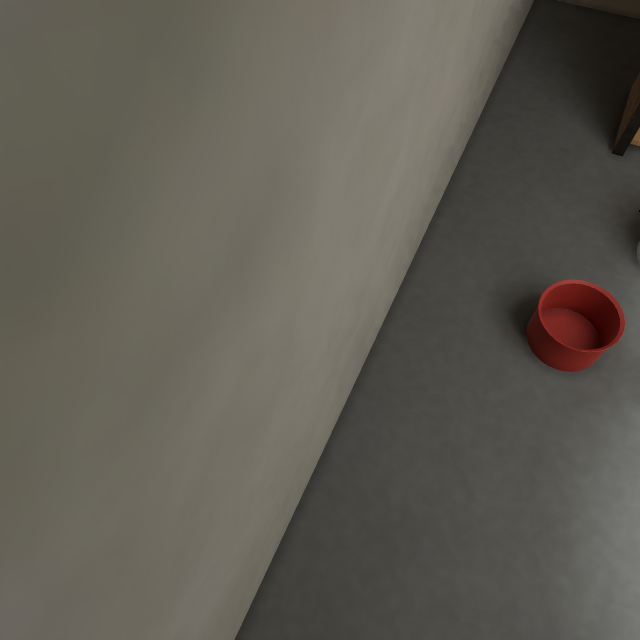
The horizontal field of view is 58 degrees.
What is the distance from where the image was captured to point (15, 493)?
0.479 meters

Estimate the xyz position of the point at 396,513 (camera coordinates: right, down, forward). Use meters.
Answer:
(0.252, 0.637, 1.888)

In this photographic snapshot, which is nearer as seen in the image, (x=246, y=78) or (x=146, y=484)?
(x=246, y=78)

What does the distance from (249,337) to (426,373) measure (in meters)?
1.364

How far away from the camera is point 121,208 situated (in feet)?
1.548

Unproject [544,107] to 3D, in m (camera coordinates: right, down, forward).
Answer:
(1.096, -1.037, 2.801)

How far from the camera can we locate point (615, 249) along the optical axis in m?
2.377

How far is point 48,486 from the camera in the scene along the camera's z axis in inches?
20.46

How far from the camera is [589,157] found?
263.2 cm

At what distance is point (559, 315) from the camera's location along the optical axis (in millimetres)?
2227

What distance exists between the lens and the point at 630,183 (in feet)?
8.362

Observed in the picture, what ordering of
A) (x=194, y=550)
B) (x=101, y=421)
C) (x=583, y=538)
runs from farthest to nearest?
(x=583, y=538) → (x=194, y=550) → (x=101, y=421)

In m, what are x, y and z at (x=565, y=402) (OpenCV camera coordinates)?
(0.881, 0.296, 2.058)

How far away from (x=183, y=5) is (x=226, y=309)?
38.1cm

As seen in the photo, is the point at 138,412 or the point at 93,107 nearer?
the point at 93,107

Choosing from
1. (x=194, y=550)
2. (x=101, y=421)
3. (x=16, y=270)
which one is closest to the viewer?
(x=16, y=270)

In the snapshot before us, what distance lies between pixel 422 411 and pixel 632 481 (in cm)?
72.2

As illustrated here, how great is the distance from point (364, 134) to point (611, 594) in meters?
1.592

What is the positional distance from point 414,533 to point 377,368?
0.593 m

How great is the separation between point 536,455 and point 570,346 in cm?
39.2

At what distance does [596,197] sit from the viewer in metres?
2.515

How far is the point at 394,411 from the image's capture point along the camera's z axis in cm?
206.1

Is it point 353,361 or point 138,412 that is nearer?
point 138,412
